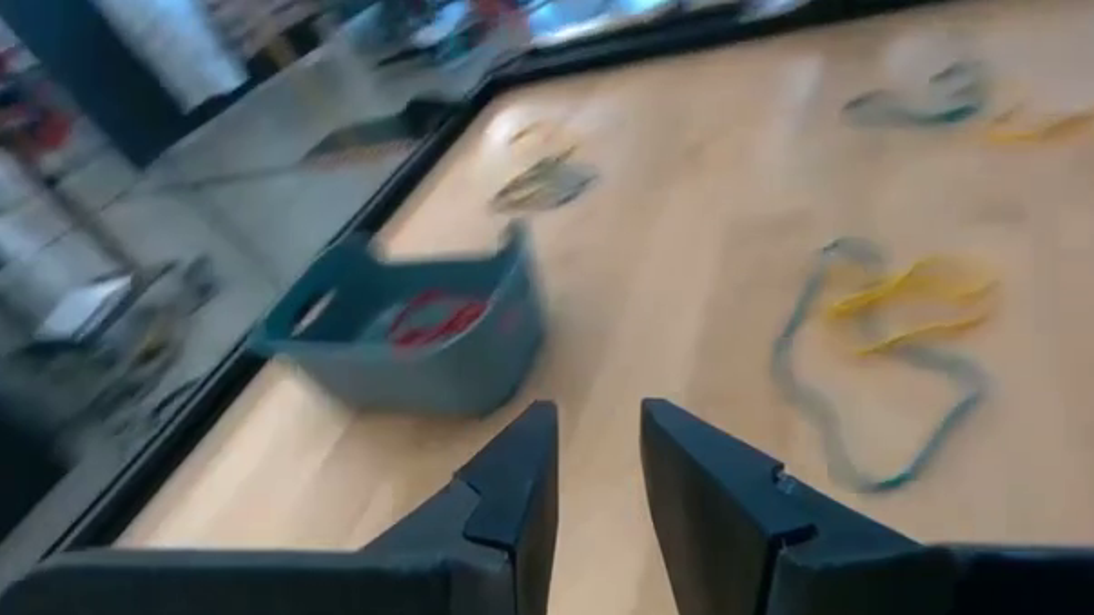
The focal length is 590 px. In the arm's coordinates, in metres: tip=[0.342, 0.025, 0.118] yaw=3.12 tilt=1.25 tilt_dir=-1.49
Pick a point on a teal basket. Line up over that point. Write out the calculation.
Teal basket: at (349, 325)
Where the gripper would land: below the picture
Error right in the picture ≈ -0.177 m
Error up in the picture ≈ 0.230 m
Picture right, in the arm's axes = (cos(yaw), sin(yaw)) = (cos(3.12), sin(3.12)) = (-1.000, 0.022)
Picture up, in the arm's axes = (-sin(yaw), cos(yaw)) = (-0.022, -1.000)
Move = error right × picture right + error up × picture up = -0.177 × (-1.000, 0.022) + 0.230 × (-0.022, -1.000) = (0.172, -0.234) m
New position = tip + move = (0.342, 0.025) + (0.172, -0.234) = (0.514, -0.209) m
Length of the move = √(0.172² + (-0.234)²) = 0.290 m
Lined up before moving (within 0.02 m)? 0.290 ≥ 0.02, so no
